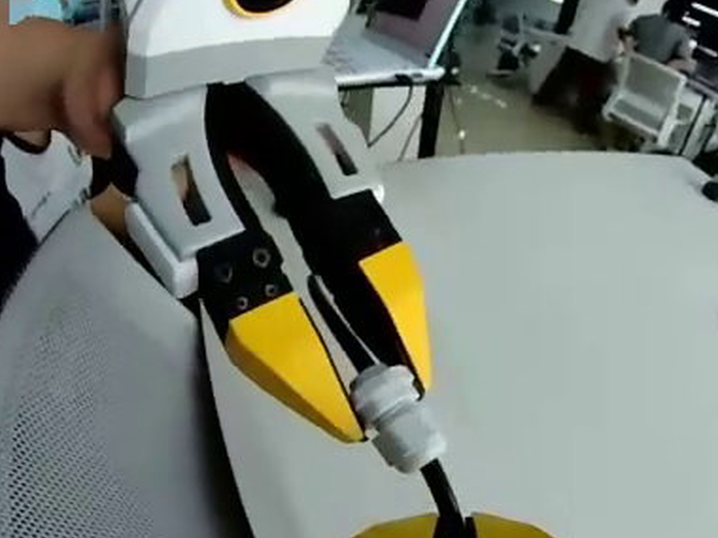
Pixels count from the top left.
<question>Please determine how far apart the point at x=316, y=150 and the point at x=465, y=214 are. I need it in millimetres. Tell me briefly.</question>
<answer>My estimate is 387 millimetres.</answer>
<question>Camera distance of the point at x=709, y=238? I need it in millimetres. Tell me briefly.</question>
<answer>I'd estimate 507 millimetres.</answer>
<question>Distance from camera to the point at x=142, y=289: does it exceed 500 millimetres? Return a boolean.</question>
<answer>False</answer>
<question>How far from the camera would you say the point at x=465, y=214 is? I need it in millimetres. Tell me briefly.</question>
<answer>The camera is 497 millimetres from the point at x=465, y=214.</answer>
